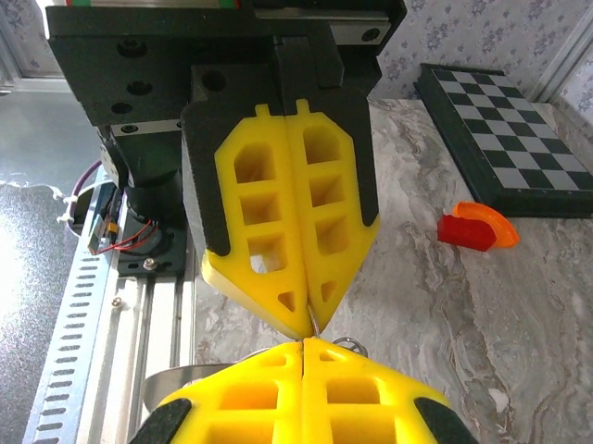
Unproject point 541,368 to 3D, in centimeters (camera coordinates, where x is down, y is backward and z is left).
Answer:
(15.4, -37.6, -25.6)

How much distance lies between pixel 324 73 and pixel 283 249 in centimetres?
4.9

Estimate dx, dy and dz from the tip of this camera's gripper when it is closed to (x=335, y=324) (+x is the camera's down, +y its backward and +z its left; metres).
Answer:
(0.072, -0.288, -0.039)

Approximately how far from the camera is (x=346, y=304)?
1.304ft

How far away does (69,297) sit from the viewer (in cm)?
36.7

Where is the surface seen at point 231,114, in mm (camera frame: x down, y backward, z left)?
(-27, -90, 17)

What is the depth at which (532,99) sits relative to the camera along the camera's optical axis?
795mm

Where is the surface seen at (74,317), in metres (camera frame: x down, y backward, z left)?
(0.095, -0.355, 0.221)

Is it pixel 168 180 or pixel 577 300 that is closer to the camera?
pixel 168 180

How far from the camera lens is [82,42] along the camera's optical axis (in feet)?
0.263

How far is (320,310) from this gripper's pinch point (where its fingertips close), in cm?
1.4

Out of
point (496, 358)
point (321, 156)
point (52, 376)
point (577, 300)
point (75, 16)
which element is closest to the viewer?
point (75, 16)

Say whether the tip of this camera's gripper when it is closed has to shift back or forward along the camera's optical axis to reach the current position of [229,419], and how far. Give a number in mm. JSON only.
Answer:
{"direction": "back", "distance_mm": 34}

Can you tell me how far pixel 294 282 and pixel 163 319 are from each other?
0.308m

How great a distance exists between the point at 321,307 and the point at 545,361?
1.313 feet

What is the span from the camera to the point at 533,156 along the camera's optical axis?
545 mm

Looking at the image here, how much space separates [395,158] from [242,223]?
0.515 meters

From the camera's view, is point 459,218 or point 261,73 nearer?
point 261,73

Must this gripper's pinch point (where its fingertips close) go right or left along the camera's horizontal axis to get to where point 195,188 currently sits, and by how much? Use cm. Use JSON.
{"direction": "left", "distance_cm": 2.6}

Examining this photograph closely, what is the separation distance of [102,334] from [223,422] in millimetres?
347

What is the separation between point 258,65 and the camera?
9.6 cm

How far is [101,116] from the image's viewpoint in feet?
0.360

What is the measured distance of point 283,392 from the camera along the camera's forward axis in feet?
0.219

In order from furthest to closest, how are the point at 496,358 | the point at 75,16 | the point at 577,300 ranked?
the point at 577,300 > the point at 496,358 > the point at 75,16

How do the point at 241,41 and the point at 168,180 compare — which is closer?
the point at 241,41

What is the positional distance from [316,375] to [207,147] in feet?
0.189

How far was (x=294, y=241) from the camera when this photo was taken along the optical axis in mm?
97
